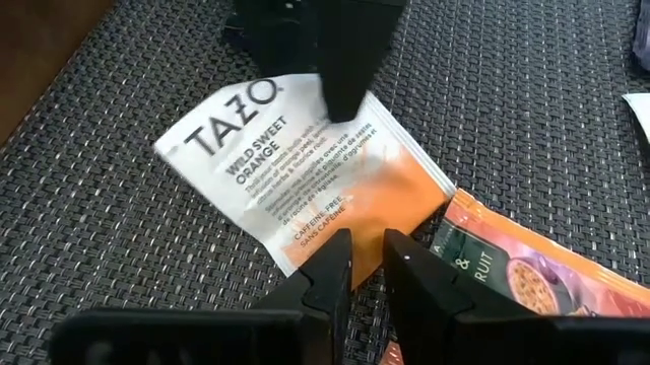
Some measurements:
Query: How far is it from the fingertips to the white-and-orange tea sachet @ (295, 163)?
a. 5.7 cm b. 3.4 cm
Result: b
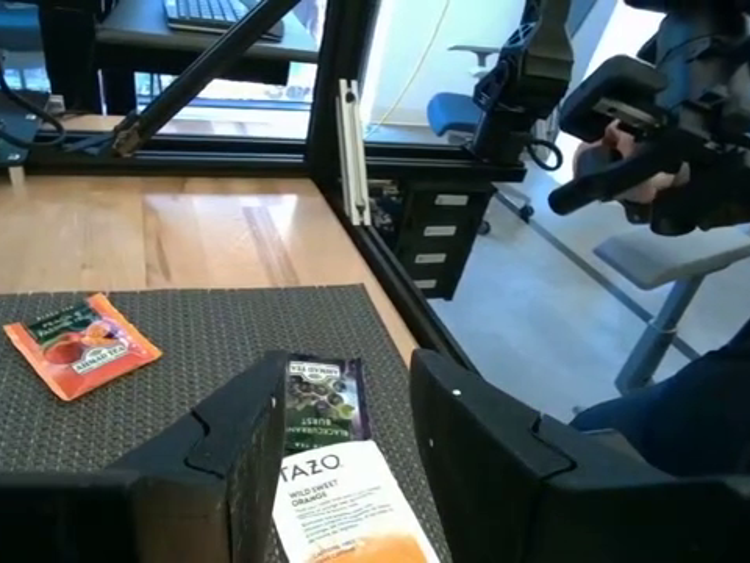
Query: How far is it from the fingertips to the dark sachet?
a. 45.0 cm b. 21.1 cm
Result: b
